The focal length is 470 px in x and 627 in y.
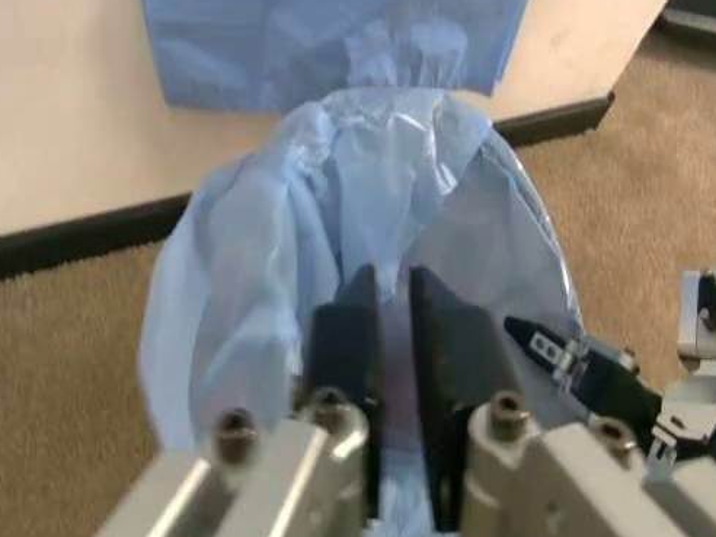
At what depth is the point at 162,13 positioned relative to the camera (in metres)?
0.374

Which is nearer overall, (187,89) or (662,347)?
(187,89)

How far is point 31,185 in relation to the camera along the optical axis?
45.4 centimetres

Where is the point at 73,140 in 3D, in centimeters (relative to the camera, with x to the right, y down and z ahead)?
(-26.3, -8.8, 43.9)

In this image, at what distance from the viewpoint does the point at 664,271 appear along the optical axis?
2.291 ft

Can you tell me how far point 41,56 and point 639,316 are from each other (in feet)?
2.379

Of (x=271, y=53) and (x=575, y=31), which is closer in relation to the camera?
(x=271, y=53)

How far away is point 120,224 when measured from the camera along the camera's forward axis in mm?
526

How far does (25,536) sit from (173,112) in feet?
1.070

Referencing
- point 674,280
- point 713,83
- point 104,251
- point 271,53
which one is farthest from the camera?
point 713,83

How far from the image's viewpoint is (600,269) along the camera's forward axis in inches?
26.72

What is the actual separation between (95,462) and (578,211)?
2.227 feet

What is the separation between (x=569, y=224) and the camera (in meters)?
0.702

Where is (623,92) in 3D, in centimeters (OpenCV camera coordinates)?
(47.4, -23.5, 84.9)

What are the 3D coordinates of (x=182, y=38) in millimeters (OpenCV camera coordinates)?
(-143, -140, 391)

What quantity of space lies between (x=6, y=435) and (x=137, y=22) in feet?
1.065

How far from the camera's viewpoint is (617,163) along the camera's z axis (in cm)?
77.4

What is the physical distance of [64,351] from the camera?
1.627 feet

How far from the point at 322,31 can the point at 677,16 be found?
0.765 metres

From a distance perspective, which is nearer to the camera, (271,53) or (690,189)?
(271,53)

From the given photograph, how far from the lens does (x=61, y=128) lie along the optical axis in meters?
0.427

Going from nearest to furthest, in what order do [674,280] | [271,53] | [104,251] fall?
[271,53] < [104,251] < [674,280]

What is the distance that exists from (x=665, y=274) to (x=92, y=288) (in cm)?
77.2
